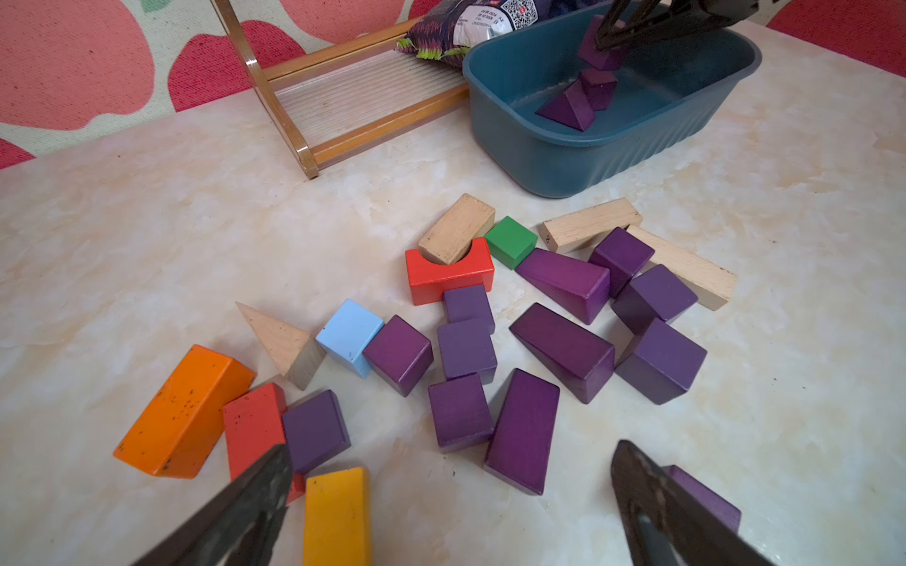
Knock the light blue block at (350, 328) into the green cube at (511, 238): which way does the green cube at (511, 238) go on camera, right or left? right
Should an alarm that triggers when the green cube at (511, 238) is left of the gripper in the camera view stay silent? yes
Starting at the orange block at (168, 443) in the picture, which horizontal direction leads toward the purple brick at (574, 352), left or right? right
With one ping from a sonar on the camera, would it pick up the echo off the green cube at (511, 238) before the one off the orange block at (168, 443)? no
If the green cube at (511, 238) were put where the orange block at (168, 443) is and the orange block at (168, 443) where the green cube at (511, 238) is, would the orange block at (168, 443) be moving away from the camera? yes
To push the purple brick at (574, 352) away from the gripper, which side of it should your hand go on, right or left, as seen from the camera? left
